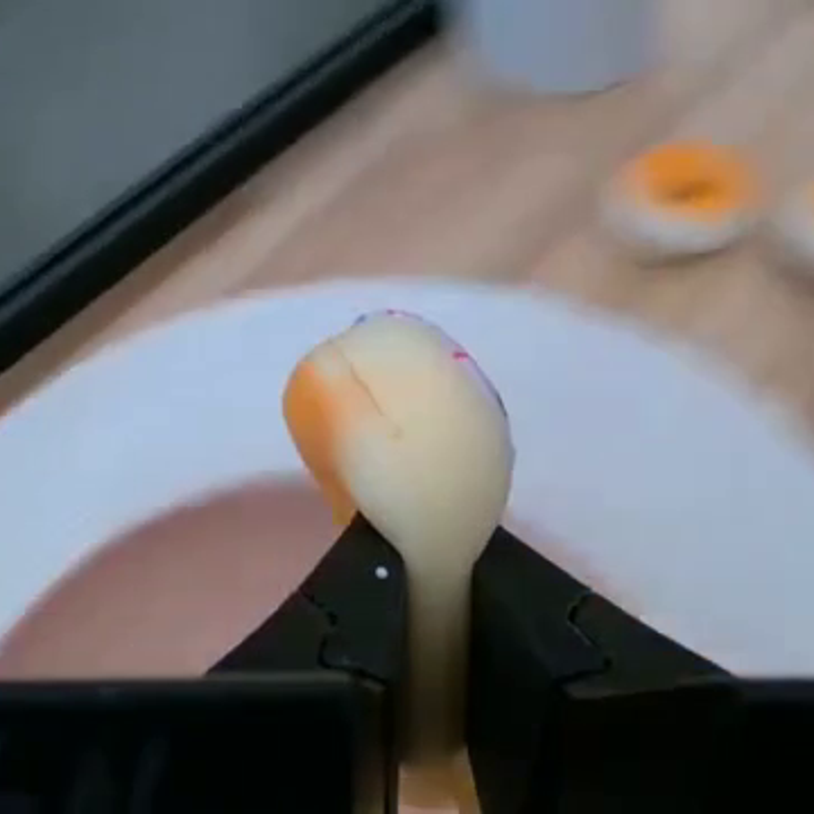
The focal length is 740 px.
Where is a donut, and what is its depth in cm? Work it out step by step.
Position in the image: (679, 195)
Opposite edges: (604, 201), (754, 201)
Apparent size = 754 - 604 = 150 px
True size ≈ 5.1 cm
Depth = focal length × true size / apparent size = 740 × 5.1 / 150 = 25.2 cm
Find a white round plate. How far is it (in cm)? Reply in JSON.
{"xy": [679, 487], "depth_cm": 22.5}
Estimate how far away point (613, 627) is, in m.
0.067
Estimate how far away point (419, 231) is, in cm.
30.1
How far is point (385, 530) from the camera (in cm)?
9.1
